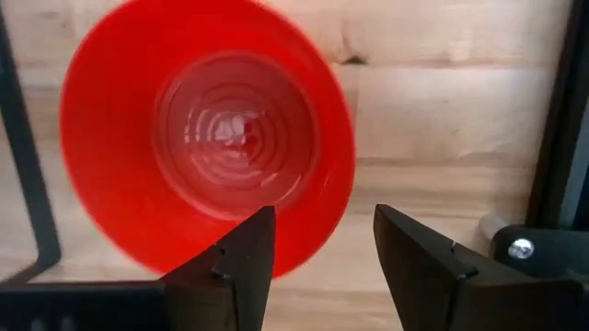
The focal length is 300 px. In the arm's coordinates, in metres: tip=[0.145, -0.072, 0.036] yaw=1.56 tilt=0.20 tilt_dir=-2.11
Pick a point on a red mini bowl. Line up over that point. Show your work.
Red mini bowl: at (207, 134)
Spot straight below the gripper: (335, 187)
Error right in the image ≈ -0.070 m
Error up in the image ≈ 0.021 m
Image right, in the arm's axes = (cos(yaw), sin(yaw)) = (cos(1.56), sin(1.56)) = (0.011, 1.000)
Image up, in the arm's axes = (-sin(yaw), cos(yaw)) = (-1.000, 0.011)
Move = error right × image right + error up × image up = -0.070 × (0.011, 1.000) + 0.021 × (-1.000, 0.011) = (-0.022, -0.070) m
Target = tip + move = (0.145, -0.072) + (-0.022, -0.070) = (0.123, -0.142) m
Length of the move = √((-0.022)² + (-0.070)²) = 0.073 m
Lined up already (within 0.02 m)? 0.073 ≥ 0.02, so no
